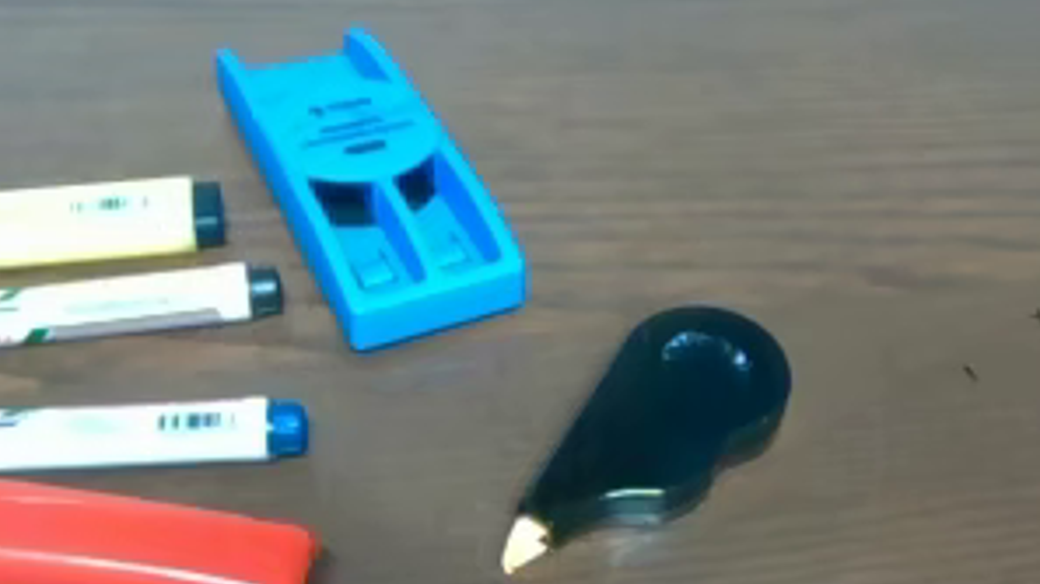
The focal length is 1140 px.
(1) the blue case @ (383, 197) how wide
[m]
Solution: 0.054 m
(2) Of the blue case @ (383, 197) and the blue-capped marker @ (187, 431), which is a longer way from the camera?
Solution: The blue case
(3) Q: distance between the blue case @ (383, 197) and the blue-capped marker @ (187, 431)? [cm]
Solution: 9.3 cm
